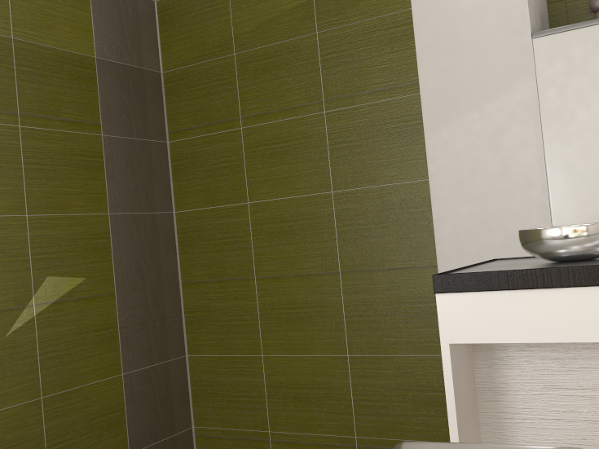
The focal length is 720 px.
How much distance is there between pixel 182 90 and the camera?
4176mm

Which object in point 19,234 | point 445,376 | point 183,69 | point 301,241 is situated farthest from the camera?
point 183,69

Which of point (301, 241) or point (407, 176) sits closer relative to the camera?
point (407, 176)

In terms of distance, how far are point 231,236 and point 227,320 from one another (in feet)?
1.55

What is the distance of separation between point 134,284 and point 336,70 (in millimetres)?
1560

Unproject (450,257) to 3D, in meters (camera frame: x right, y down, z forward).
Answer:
(0.71, 0.16, 3.42)

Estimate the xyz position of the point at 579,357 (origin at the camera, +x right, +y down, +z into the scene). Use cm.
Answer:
(79, 38, 206)

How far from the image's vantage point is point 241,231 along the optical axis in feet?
13.1

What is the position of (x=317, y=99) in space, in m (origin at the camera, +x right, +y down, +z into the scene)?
(0.09, -0.65, 3.74)

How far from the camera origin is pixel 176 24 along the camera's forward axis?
419 centimetres

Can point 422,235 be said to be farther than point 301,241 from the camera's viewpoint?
No

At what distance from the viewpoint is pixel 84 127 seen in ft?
12.1

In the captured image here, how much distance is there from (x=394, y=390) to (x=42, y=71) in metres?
2.32

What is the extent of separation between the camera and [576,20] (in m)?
3.55

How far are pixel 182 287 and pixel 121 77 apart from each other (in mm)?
1238

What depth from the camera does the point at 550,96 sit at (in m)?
3.17

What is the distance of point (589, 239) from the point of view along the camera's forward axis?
2.03m

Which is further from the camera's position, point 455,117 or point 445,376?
point 455,117

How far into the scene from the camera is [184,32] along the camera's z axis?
416 cm

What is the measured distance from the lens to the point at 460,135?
3375 millimetres

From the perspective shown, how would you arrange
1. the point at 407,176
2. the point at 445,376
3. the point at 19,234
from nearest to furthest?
the point at 445,376 < the point at 19,234 < the point at 407,176

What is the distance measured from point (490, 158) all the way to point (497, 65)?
421 mm

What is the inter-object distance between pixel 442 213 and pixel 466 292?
1463 mm
